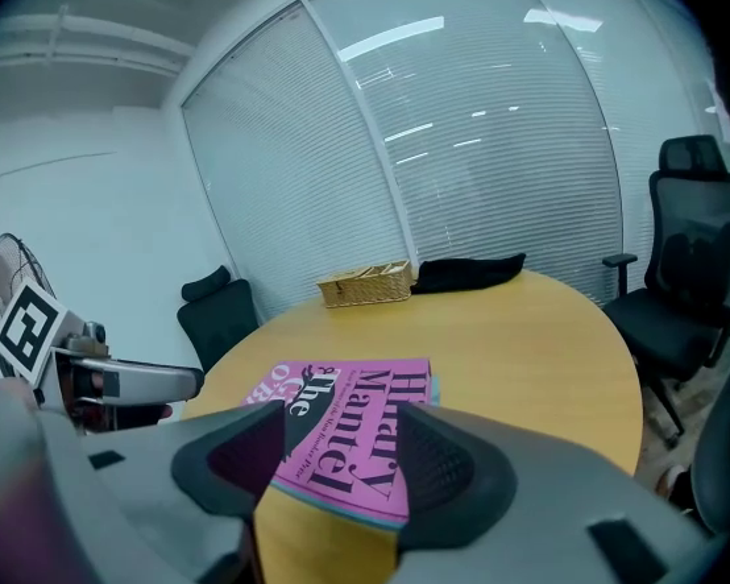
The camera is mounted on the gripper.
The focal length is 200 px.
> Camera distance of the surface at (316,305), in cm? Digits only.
75.8
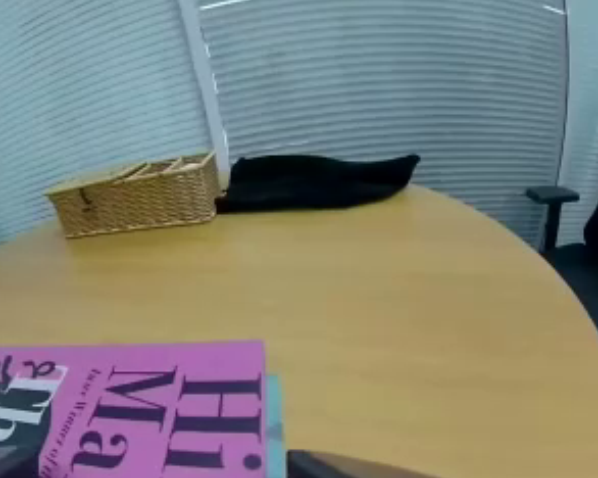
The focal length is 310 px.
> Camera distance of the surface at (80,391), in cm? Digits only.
11.1
